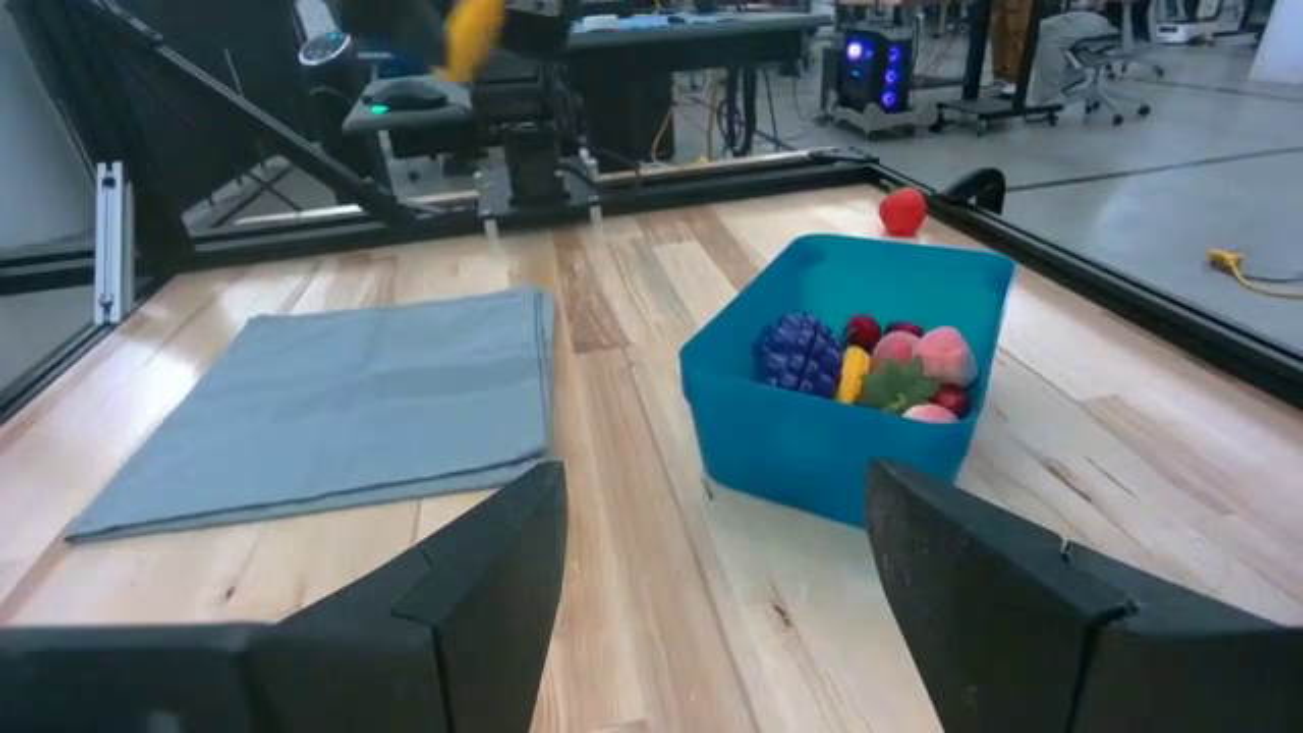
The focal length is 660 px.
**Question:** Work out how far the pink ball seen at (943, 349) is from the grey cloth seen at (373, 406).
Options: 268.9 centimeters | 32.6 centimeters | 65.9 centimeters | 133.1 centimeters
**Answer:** 32.6 centimeters

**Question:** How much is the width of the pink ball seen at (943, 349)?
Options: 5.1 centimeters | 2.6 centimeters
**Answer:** 2.6 centimeters

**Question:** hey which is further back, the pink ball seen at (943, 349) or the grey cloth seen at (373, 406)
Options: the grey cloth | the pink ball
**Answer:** the grey cloth

